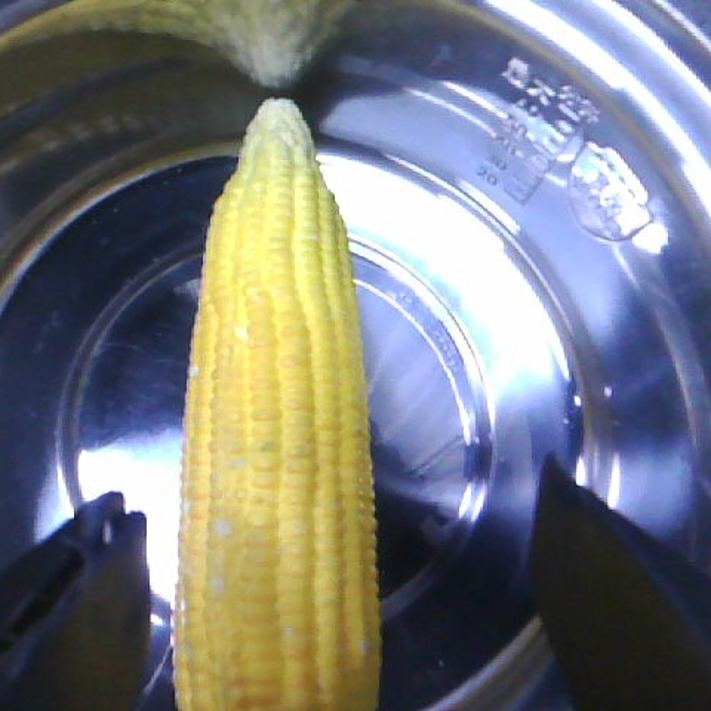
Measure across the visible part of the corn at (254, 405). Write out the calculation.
True size ≈ 4.6 cm
Edges: (187, 405), (366, 405)
Size in the image = 366 - 187 = 179 px
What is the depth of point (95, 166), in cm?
22.0
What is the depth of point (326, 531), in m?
0.168
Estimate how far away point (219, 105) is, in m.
0.219
